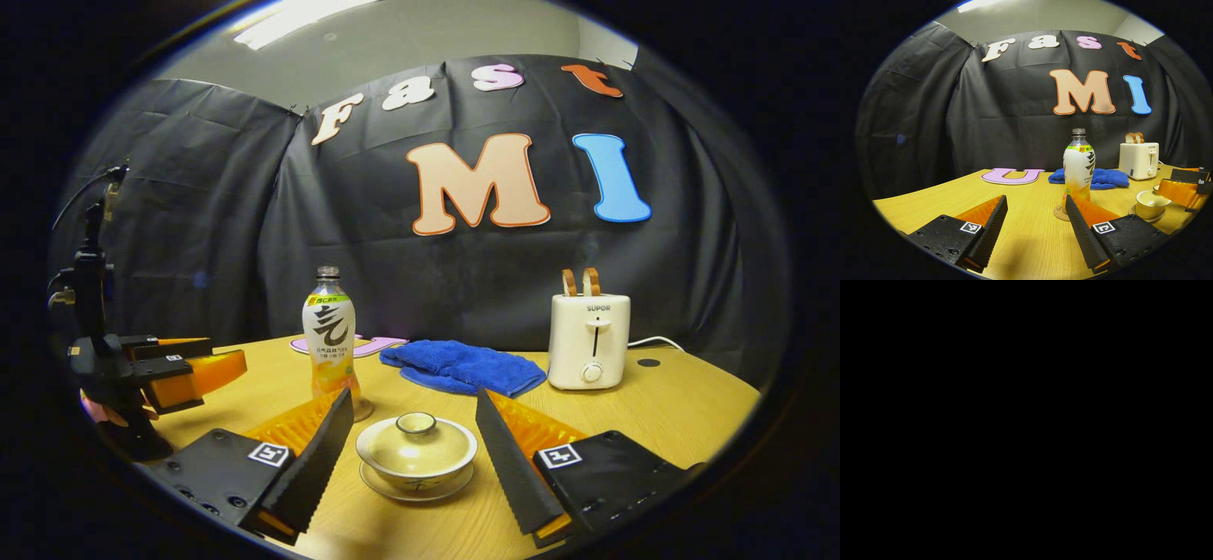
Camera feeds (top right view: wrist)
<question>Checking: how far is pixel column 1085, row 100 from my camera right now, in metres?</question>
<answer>0.65 metres</answer>
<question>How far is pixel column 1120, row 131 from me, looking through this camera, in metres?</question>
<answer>0.59 metres</answer>
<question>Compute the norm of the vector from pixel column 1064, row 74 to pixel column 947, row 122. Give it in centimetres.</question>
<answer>82 centimetres</answer>
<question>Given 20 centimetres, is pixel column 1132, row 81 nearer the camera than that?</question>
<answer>No</answer>
